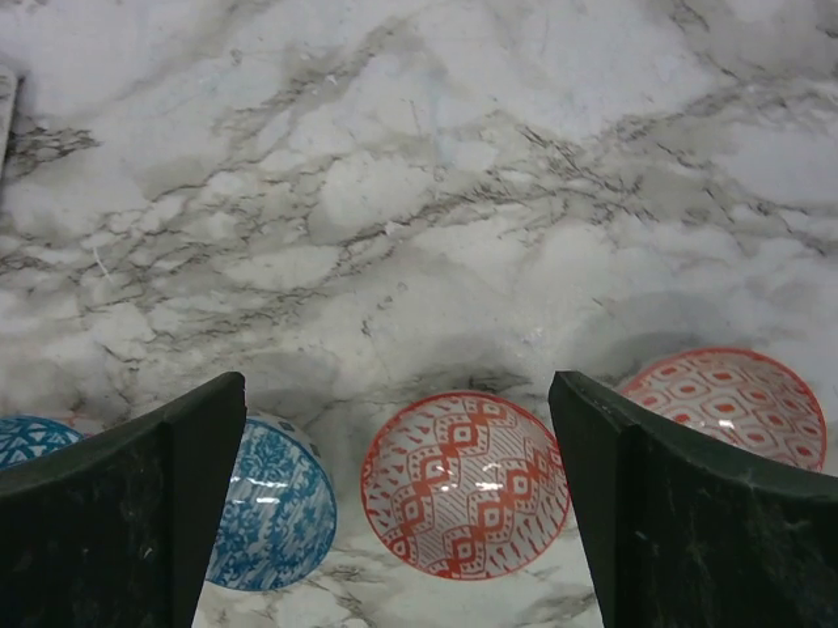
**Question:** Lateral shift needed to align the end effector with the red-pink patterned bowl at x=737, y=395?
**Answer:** 0.196 m right

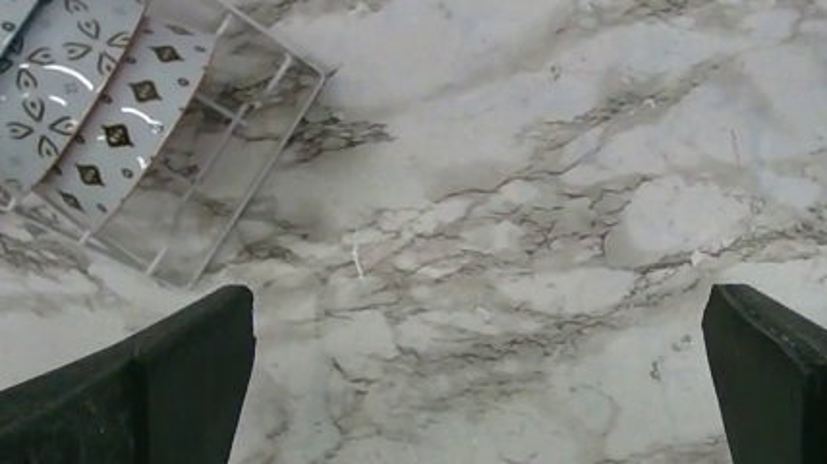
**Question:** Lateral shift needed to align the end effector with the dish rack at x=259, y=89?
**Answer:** 0.145 m left

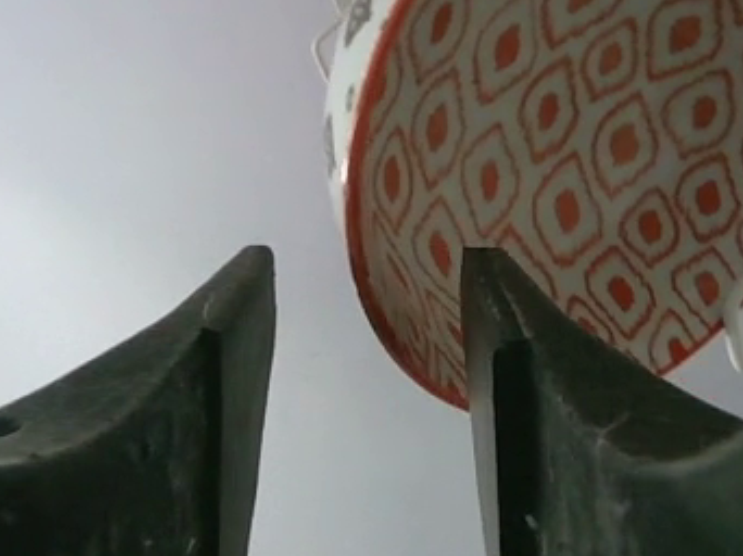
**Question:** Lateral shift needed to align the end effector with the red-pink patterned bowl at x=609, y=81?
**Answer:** 0.051 m right

